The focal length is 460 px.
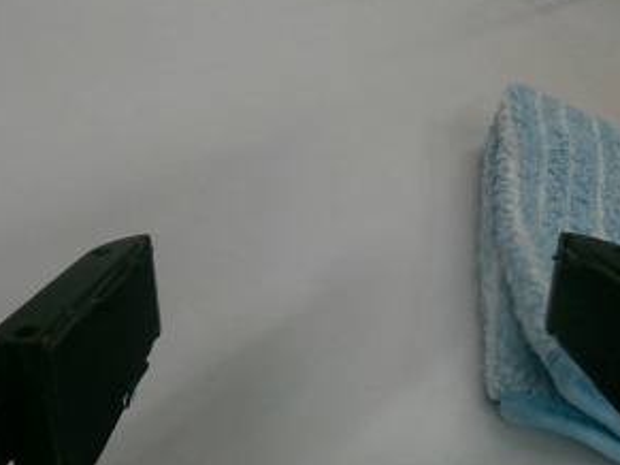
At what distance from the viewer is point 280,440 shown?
0.133 metres

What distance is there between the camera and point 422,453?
137 mm

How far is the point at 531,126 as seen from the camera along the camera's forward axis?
0.620ft

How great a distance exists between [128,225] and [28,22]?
0.460ft

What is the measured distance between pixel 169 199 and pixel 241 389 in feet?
0.257

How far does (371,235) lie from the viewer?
7.17 inches

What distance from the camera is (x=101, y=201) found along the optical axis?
0.171 m

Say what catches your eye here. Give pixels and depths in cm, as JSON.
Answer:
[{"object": "cloth", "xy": [601, 210], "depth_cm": 18.1}]

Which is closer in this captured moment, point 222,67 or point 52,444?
point 52,444

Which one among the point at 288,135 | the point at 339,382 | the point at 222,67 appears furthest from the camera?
the point at 222,67

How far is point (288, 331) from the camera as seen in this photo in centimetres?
15.3

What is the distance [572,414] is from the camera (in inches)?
5.16

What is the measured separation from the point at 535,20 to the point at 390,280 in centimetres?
25.5

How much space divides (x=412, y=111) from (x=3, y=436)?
8.50 inches

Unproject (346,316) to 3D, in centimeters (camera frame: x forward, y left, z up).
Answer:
(16.0, -1.2, -2.9)

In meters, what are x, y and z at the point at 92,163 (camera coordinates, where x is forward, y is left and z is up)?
(0.181, 0.086, 0.027)

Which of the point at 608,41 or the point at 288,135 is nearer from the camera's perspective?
the point at 288,135

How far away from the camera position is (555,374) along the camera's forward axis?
0.366ft
